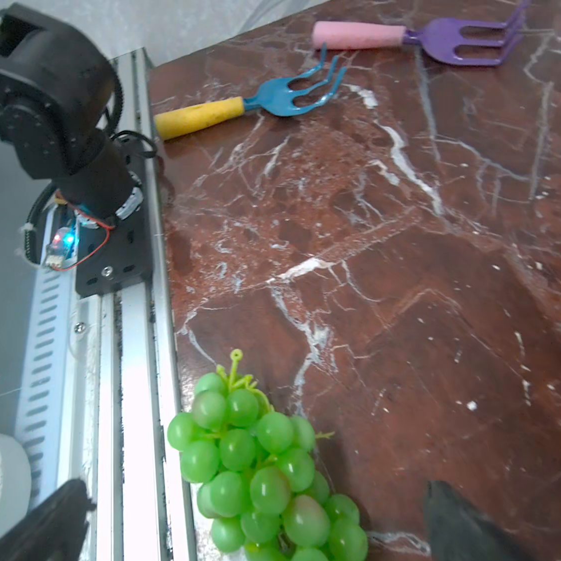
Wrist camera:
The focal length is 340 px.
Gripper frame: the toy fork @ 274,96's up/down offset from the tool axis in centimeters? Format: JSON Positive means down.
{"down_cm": -10.9}
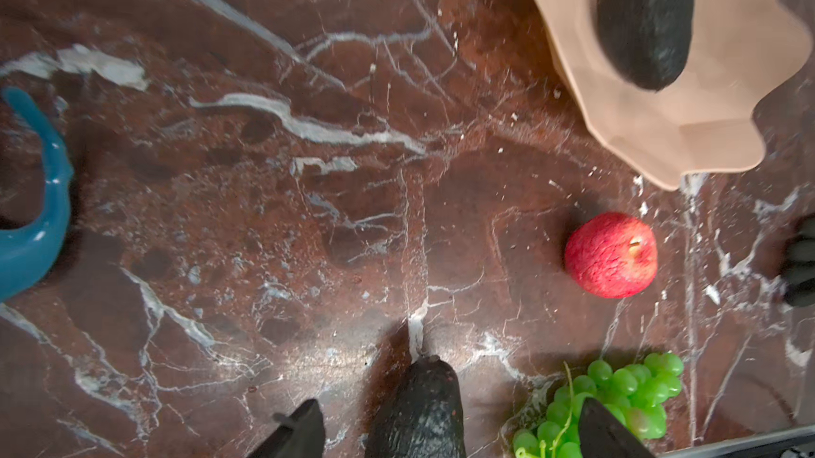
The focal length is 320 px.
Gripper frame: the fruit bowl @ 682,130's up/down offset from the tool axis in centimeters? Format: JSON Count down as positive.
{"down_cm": -4.3}
